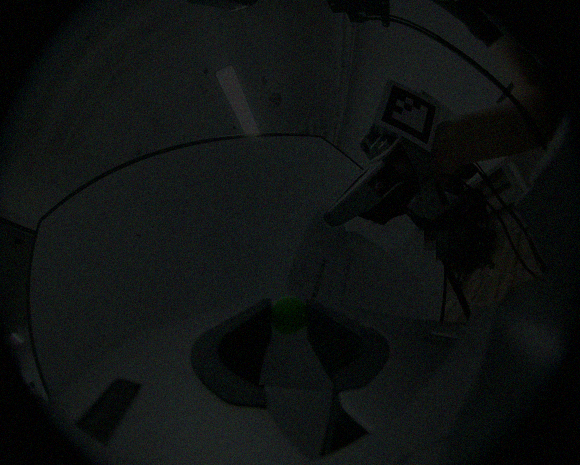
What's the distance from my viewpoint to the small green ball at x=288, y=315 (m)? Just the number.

0.100

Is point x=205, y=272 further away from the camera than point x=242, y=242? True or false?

False.

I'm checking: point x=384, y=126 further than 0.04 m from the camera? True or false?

True.

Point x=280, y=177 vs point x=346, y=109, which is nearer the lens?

point x=280, y=177

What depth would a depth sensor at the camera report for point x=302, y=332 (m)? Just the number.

0.160

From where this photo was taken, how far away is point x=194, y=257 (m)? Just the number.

0.172

